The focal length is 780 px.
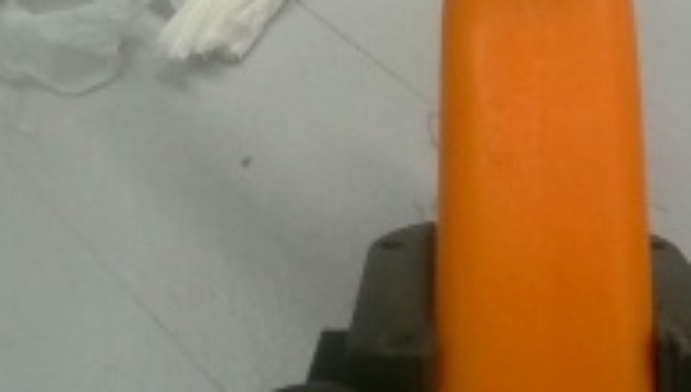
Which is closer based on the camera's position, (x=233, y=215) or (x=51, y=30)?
(x=233, y=215)

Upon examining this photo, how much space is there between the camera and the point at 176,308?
0.198 m

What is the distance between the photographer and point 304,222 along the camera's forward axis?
20.5 centimetres

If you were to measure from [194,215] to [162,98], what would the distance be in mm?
41

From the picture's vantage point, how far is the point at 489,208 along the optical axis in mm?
83

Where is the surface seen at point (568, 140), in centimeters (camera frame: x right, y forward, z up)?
(2.5, 8.4, 0.6)

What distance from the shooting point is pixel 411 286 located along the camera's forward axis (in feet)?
0.297

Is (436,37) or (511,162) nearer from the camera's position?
(511,162)

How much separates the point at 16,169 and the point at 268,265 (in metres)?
0.078

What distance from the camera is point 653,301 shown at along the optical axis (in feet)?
0.263

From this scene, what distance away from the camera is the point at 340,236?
202 millimetres

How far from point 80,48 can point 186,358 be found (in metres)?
0.096

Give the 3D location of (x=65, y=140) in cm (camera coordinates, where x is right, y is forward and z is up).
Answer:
(-7.6, 22.8, 1.5)

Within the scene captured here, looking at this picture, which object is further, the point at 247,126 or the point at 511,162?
the point at 247,126

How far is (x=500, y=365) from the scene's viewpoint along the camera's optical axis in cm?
7.7

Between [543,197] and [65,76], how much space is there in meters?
0.187

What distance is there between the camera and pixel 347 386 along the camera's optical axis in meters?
0.077

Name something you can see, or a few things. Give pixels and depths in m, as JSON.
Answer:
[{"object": "orange handle", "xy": [546, 315], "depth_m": 0.078}]
